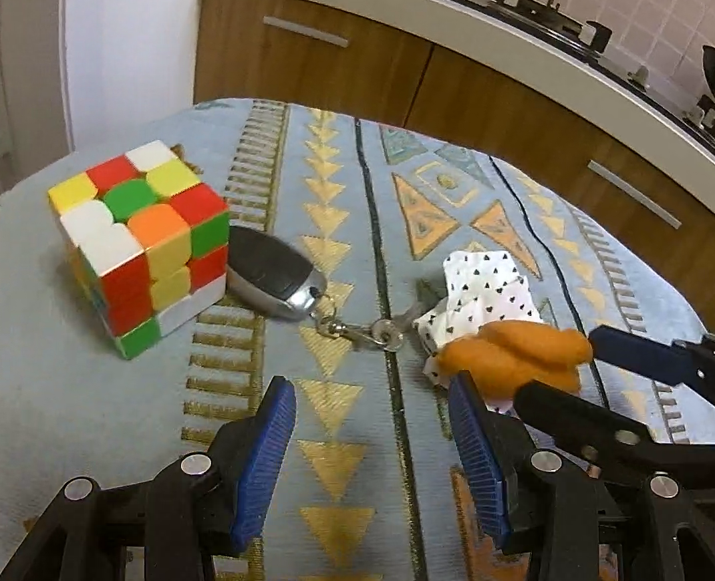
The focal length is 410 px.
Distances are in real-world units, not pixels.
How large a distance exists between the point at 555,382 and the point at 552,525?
0.12 metres

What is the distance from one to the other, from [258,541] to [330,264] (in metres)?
0.14

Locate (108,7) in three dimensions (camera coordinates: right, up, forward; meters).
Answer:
(-0.338, 0.373, 0.375)

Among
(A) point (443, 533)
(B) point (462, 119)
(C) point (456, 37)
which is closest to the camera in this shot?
(A) point (443, 533)

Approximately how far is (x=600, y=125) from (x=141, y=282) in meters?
0.46

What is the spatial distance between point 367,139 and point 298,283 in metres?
0.18

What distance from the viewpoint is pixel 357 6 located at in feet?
1.38

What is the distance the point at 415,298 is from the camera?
0.21 meters

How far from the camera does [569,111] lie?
39.0 cm

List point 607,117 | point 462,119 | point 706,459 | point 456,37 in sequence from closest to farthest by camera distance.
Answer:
point 706,459
point 607,117
point 456,37
point 462,119

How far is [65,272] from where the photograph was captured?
0.527 ft

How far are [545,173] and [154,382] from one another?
1.551 ft

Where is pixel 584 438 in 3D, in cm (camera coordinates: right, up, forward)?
(7.2, -4.8, 11.2)

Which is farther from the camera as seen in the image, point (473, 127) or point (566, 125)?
point (473, 127)

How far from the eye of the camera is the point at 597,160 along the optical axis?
40.7 cm

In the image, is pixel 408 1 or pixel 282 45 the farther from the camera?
pixel 282 45

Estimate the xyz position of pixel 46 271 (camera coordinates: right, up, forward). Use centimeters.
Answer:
(-15.0, 0.8, 15.7)

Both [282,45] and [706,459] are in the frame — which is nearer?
[706,459]

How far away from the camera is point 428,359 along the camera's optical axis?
18.8 centimetres

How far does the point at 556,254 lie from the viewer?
0.28 metres

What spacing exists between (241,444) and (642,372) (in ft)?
0.59

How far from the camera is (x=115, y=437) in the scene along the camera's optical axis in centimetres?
12.8

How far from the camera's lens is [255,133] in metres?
0.27
